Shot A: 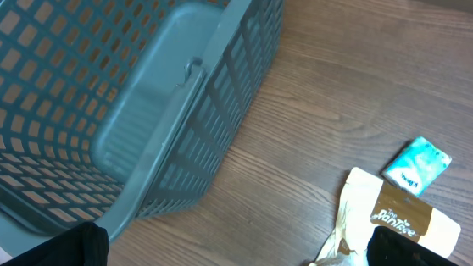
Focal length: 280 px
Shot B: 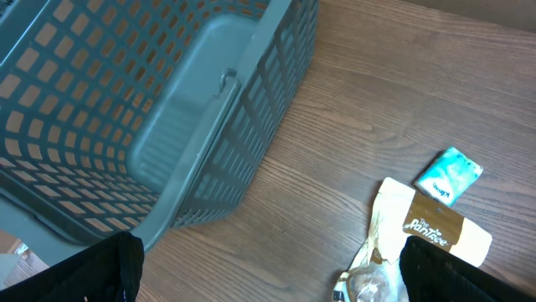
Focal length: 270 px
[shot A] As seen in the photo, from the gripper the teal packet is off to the right.
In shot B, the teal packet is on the right.
